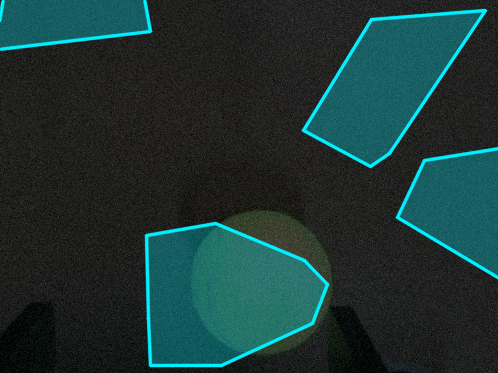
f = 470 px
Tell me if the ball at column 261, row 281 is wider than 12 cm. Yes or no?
No.
